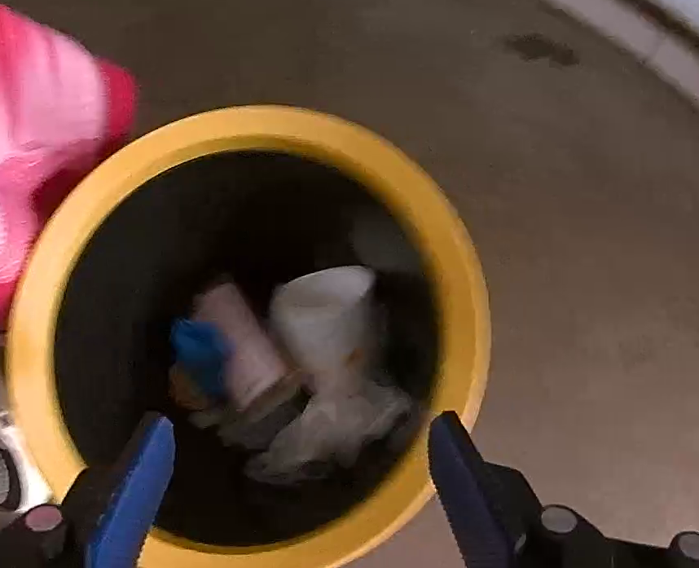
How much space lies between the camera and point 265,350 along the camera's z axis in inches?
15.09

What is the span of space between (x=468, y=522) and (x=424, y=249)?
19.0cm

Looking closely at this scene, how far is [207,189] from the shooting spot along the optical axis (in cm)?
33.1

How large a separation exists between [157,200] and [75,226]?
2.36 inches

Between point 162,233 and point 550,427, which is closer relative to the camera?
point 162,233

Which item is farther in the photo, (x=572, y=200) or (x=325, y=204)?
(x=572, y=200)

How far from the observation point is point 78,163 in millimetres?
337

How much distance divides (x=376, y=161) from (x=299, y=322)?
13.4cm

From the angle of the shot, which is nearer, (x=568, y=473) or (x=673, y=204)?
(x=568, y=473)

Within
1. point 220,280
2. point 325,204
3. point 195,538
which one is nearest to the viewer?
point 195,538

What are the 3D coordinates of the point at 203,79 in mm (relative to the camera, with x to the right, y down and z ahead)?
(-204, -295, 655)

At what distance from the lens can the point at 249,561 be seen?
0.22 metres

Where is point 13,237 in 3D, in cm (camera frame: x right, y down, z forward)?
(-20.4, -3.0, 25.6)

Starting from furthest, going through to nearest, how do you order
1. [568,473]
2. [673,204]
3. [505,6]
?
[505,6], [673,204], [568,473]

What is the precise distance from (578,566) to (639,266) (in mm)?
569

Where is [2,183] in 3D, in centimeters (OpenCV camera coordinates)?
(-22.3, -6.7, 26.4)

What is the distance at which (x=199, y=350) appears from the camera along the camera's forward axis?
39.2cm

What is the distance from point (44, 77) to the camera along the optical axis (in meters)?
0.25

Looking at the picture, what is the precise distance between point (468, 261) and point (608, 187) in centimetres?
42.6

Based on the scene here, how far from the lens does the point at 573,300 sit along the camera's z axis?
531mm

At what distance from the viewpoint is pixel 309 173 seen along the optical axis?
30.9 cm

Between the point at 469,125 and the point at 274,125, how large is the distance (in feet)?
1.26

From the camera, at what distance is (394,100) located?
2.037 feet
